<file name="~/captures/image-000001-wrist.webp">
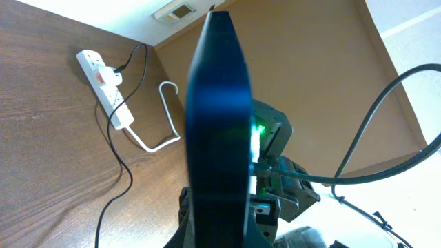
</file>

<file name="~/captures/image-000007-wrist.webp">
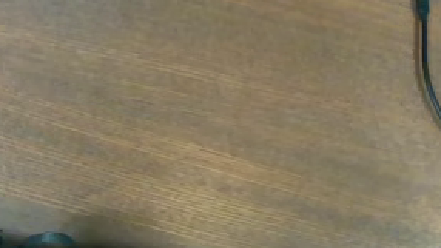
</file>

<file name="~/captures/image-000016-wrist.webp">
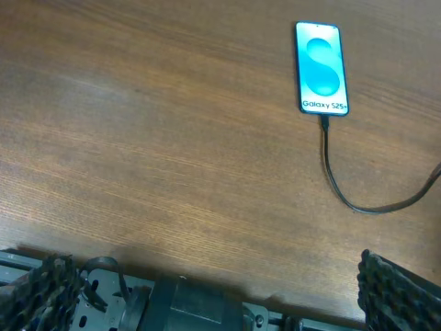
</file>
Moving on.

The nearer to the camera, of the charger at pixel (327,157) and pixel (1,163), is pixel (1,163).
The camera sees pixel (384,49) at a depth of 495 millimetres.
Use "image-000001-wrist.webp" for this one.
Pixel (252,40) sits 880 millimetres from the camera.
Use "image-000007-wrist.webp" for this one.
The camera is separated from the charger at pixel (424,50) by 413 millimetres.
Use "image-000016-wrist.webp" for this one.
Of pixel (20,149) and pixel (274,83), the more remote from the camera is pixel (274,83).
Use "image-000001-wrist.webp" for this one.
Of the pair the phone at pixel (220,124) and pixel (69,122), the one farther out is pixel (69,122).
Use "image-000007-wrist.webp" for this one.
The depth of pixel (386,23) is 416 millimetres.
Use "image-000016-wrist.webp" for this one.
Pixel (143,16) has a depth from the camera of 442 millimetres.
